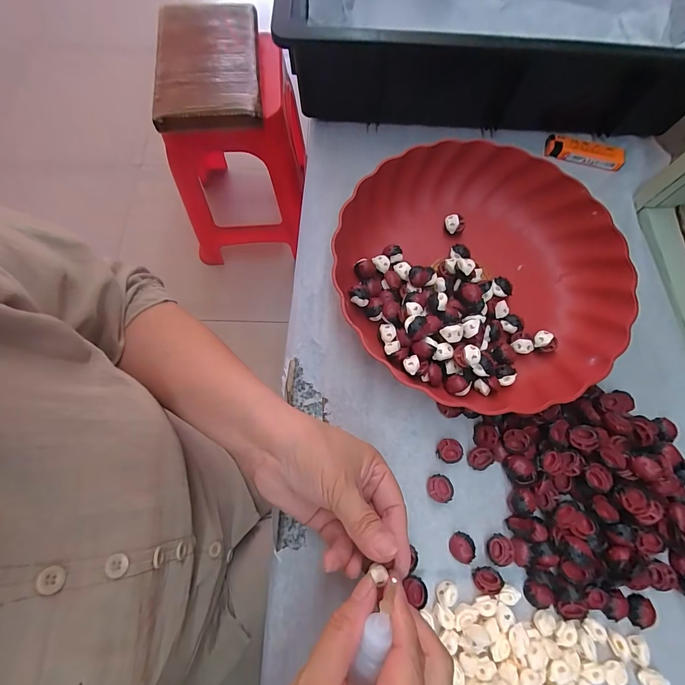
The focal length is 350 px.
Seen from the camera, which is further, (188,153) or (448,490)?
(188,153)

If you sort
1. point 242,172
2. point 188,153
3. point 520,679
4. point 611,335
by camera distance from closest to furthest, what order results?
point 520,679 < point 611,335 < point 188,153 < point 242,172

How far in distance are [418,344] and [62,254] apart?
0.273 meters

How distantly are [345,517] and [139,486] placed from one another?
130 millimetres

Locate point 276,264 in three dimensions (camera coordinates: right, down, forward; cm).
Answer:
(-22.0, -25.8, 116.4)

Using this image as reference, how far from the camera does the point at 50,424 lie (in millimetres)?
182

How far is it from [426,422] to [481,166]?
25.2cm

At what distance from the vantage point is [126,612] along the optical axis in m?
0.195

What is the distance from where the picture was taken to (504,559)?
256mm

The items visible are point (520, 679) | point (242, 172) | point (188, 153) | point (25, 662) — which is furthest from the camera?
point (242, 172)

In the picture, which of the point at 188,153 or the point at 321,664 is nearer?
the point at 321,664

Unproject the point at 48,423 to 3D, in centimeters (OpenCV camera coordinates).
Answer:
(-15.2, 4.2, 18.2)

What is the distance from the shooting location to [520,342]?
0.302 meters

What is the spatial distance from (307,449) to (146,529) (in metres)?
0.110

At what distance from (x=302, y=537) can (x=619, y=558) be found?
0.224m

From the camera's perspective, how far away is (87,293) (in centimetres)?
25.7

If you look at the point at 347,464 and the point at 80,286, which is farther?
the point at 80,286

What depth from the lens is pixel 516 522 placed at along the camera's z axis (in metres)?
0.266

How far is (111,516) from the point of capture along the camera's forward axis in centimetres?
20.1

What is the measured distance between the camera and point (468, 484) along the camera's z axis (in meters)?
0.279

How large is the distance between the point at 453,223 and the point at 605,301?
5.81 inches

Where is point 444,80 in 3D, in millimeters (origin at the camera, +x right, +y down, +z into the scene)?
(98, -253, 338)

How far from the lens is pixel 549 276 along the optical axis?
342 mm
